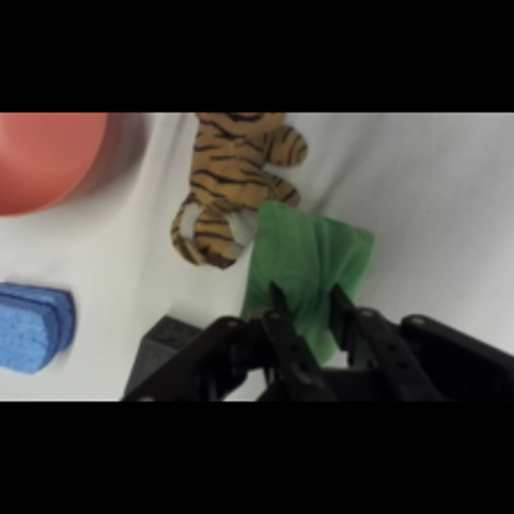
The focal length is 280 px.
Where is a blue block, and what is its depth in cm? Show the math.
Position in the image: (35, 326)
Edge pixels: (29, 301), (29, 372)
Apparent span = 372 - 301 = 71 px
Real span ≈ 6.4 cm
Depth = focal length * real span / apparent span = 280 * 6.4 / 71 = 25.2 cm
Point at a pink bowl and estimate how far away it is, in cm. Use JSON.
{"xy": [51, 161], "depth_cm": 25.6}
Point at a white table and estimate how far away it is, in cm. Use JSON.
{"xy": [448, 196], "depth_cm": 24.1}
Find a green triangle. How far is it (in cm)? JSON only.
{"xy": [308, 276], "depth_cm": 14.8}
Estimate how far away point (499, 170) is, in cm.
23.6
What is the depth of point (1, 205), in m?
0.22
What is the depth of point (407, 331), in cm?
11.4
